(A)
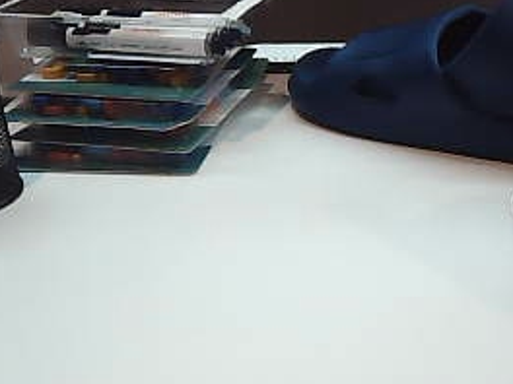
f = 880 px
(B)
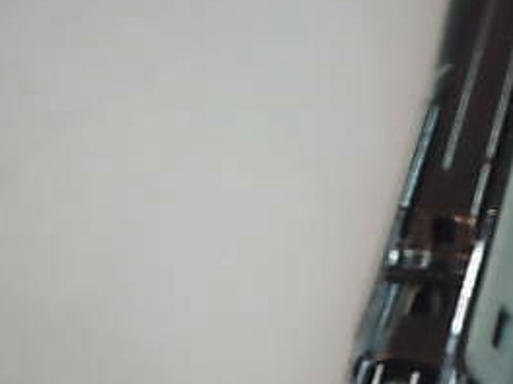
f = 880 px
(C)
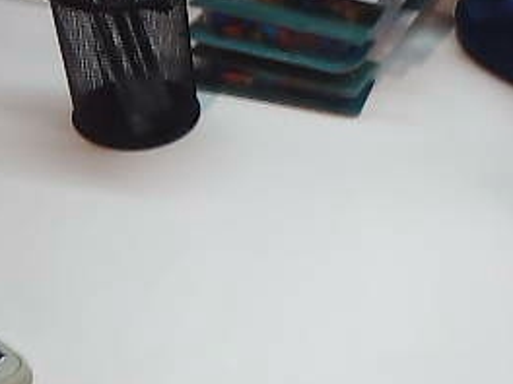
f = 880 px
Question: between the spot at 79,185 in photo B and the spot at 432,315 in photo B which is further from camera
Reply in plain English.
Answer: Of the spot at 79,185 in photo B and the spot at 432,315 in photo B, the one sitting further away is the spot at 79,185 in photo B.

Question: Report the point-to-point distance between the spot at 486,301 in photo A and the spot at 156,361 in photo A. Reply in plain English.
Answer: The distance separating the spot at 486,301 in photo A and the spot at 156,361 in photo A is roughly 15.8 cm.

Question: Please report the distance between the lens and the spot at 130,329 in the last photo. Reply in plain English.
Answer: Judging by eye, the spot at 130,329 in the last photo is 45.7 cm from the camera.

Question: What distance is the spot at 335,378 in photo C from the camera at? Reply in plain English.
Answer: The spot at 335,378 in photo C appears at a camera distance of 42.2 cm.

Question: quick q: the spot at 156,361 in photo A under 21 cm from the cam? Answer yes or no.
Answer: no

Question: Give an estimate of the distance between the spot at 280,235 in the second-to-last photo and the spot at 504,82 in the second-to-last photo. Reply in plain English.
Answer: The 3D distance between the spot at 280,235 in the second-to-last photo and the spot at 504,82 in the second-to-last photo comes to 6.1 cm.

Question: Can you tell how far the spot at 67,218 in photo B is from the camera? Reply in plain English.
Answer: Judging by eye, the spot at 67,218 in photo B is 21.2 cm from the camera.

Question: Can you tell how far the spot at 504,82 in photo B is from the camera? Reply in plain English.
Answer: The spot at 504,82 in photo B sits 13.3 cm from the camera.

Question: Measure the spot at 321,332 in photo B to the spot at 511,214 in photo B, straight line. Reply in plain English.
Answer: Measured point to point, the spot at 321,332 in photo B and the spot at 511,214 in photo B are 5.0 cm apart.

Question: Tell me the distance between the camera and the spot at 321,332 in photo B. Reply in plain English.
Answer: Seen from the camera, the spot at 321,332 in photo B lies at a depth of 16.1 cm.

